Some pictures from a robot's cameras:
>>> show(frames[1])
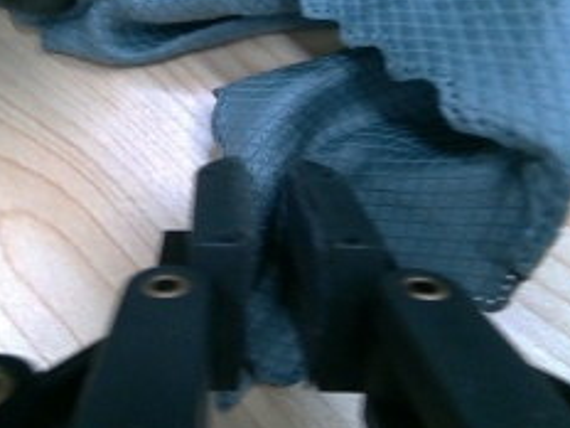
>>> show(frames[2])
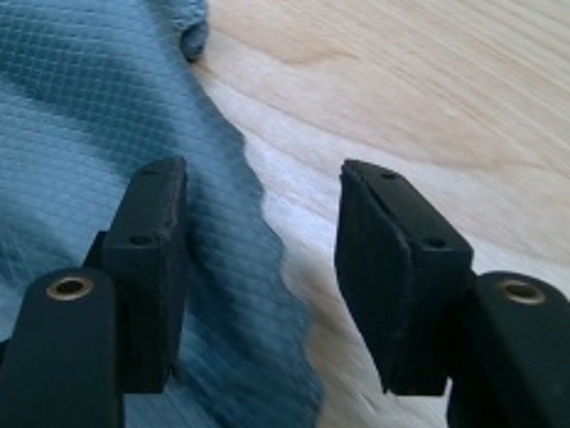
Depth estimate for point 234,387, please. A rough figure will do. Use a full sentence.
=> The z-distance from the camera to point 234,387 is 10 centimetres.
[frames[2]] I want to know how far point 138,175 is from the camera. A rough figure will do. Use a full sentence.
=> Point 138,175 sits 9 centimetres from the camera.
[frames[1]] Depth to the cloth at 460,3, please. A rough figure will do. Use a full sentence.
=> The cloth at 460,3 sits 8 centimetres from the camera.
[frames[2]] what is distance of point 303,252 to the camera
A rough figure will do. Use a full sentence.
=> From where the picture was taken, point 303,252 is about 12 centimetres away.
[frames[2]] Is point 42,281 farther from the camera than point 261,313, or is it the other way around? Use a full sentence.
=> Out of point 42,281 and point 261,313, the one further from the camera is point 261,313.
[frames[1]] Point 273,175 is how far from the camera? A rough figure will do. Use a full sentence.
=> The distance between the lens and point 273,175 is 10 centimetres.
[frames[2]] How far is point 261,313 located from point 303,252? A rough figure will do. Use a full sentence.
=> From point 261,313 to point 303,252 it is 2 centimetres.
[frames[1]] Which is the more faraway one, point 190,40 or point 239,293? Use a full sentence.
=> Between point 190,40 and point 239,293, the more distant from the lens is point 190,40.
